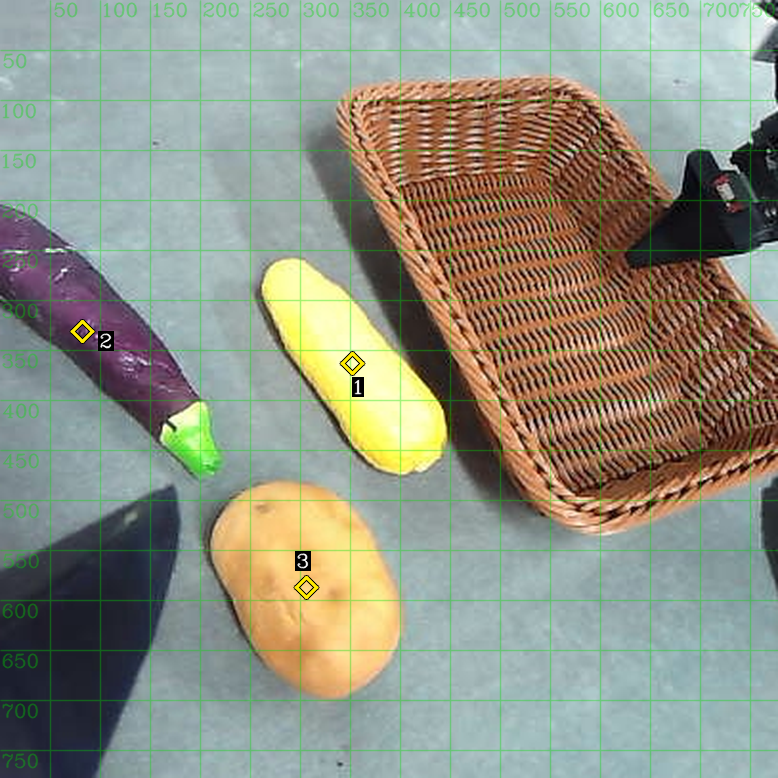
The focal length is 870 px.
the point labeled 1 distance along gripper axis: 27.5 centimetres
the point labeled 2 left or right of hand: Left
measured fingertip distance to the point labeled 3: 21.9 centimetres
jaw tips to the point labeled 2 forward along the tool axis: 24.9 centimetres
